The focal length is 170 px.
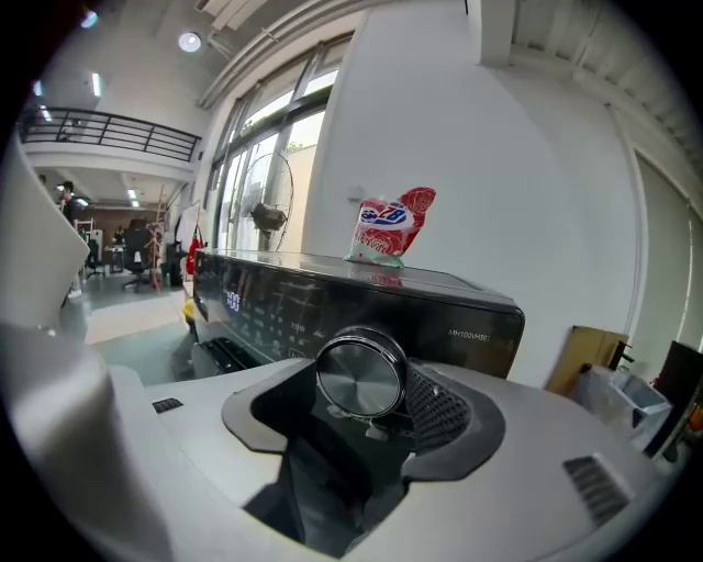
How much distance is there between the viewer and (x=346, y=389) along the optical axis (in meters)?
0.10

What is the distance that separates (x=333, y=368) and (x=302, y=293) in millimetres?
63

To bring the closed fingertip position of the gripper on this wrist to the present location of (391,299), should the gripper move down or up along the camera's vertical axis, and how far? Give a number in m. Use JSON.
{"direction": "up", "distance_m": 0.041}

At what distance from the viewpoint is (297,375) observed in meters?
0.07

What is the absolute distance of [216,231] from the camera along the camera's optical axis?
2.33m

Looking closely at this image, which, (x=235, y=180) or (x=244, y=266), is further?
(x=235, y=180)

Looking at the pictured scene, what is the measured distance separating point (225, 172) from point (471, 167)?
3.69 metres

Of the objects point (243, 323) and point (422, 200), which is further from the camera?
point (422, 200)

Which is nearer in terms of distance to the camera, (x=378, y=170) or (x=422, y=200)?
(x=422, y=200)

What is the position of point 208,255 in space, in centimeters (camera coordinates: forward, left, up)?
(21.6, 25.2, 4.2)

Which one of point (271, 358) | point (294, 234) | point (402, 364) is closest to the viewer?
point (402, 364)

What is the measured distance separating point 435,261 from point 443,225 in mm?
185

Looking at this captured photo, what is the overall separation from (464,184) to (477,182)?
0.07m

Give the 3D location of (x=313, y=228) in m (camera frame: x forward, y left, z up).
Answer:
(1.056, 0.309, 0.345)

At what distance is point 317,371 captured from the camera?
102 mm

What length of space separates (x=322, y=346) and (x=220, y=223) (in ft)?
11.07

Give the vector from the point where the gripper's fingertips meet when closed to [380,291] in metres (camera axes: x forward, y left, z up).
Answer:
(0.002, -0.021, 0.046)

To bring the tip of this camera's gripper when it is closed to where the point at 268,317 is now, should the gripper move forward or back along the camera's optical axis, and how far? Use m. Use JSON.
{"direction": "forward", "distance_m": 0.041}

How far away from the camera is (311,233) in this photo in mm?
1066

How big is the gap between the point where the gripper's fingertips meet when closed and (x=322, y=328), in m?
0.03

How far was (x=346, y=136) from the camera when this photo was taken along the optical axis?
0.91m

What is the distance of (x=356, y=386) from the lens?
10.2cm

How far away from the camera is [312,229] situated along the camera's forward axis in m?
1.06

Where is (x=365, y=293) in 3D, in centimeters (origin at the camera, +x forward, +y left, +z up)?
(11.2, -0.4, -0.9)

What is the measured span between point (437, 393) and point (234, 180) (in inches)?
130.53

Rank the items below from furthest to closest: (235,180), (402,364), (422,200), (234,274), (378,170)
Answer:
1. (235,180)
2. (378,170)
3. (422,200)
4. (234,274)
5. (402,364)

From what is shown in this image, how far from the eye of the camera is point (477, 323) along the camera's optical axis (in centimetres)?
8.9
